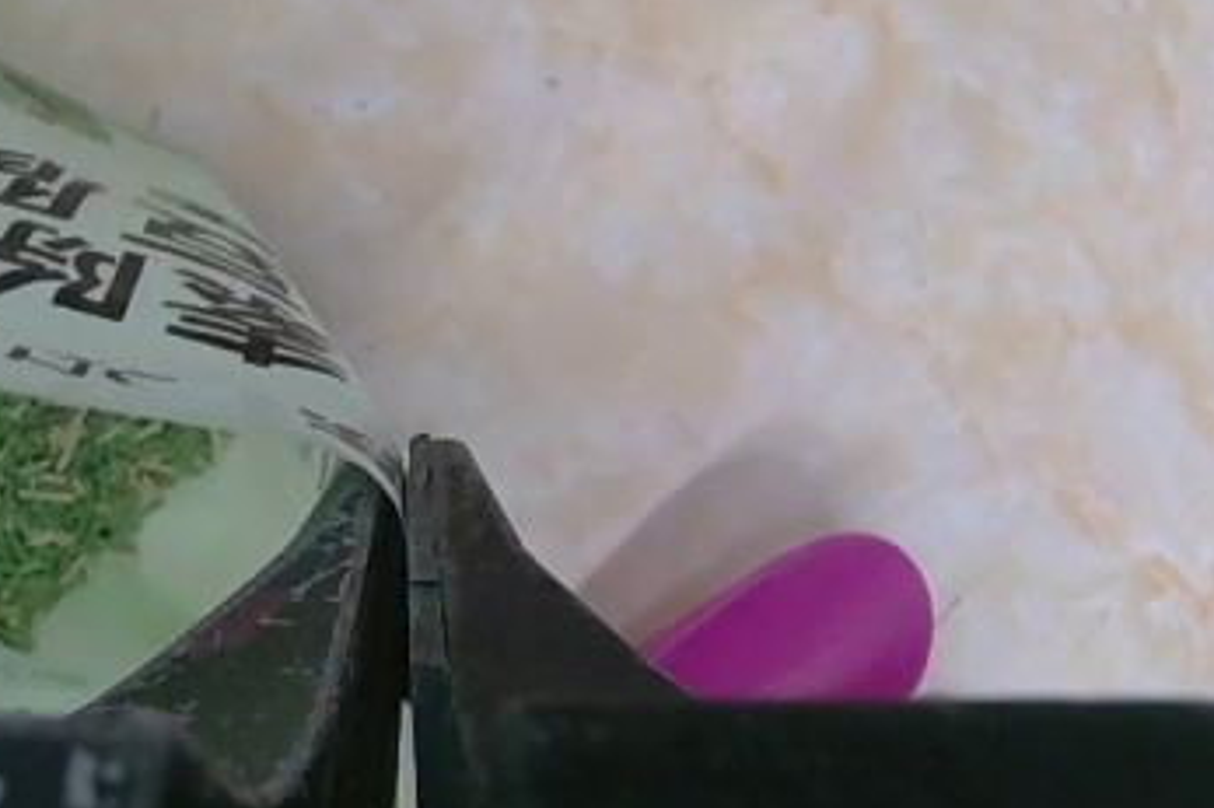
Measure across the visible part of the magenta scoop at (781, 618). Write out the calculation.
Real size ≈ 6.3 cm
Edges: (679, 621), (931, 615)
Apparent size = √((931 − 679)² + (621 − 615)²) = 252 px
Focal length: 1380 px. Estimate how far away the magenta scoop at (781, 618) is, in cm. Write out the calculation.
Distance = focal length × real size ÷ apparent size = 1380 × 6.3 ÷ 252 = 34.5 cm
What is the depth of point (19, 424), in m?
0.32
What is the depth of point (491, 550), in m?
0.11
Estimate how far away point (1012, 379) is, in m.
0.41
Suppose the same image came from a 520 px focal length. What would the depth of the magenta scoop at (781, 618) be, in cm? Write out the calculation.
Distance = focal length × real size ÷ apparent size = 520 × 6.3 ÷ 252 = 13.0 cm
